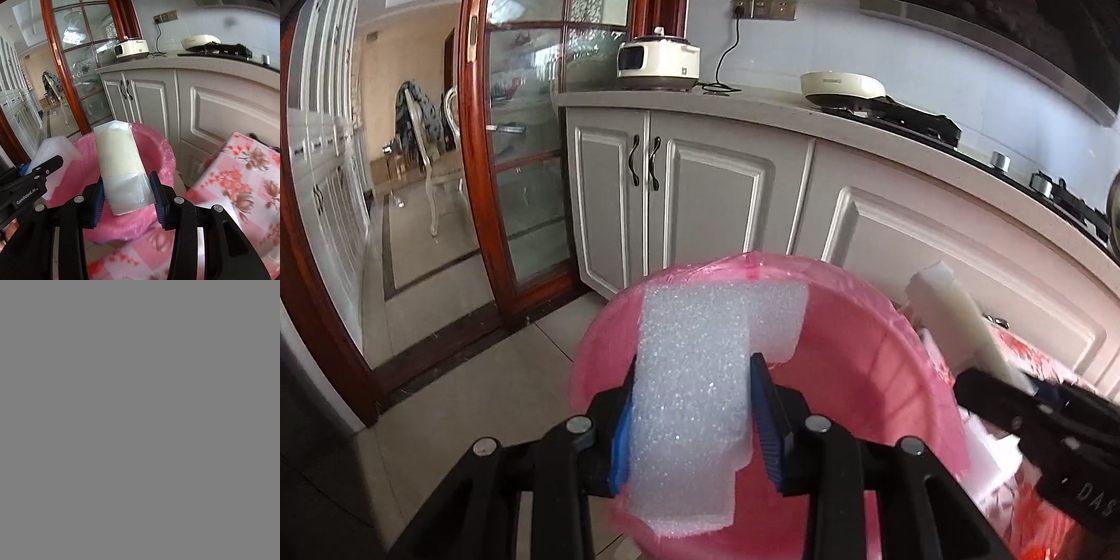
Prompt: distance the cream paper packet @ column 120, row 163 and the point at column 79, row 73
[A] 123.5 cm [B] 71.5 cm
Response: [A]

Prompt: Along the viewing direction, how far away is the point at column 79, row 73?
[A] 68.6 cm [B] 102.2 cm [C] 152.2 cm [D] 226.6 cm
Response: [B]

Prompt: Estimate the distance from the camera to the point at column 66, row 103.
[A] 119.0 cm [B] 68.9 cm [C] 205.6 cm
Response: [C]

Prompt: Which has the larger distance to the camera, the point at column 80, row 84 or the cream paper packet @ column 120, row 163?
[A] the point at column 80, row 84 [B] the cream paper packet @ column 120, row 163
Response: [A]

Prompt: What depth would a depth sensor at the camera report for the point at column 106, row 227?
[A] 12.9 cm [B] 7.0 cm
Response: [A]

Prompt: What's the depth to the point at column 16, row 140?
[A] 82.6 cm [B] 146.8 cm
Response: [A]

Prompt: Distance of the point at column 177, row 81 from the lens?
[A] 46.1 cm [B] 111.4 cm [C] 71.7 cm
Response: [A]

